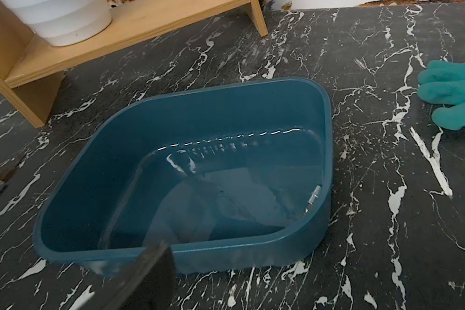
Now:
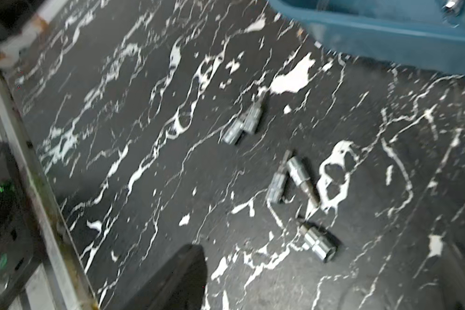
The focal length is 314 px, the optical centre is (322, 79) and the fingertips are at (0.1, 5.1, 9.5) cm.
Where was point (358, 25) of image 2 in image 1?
[132, 255]
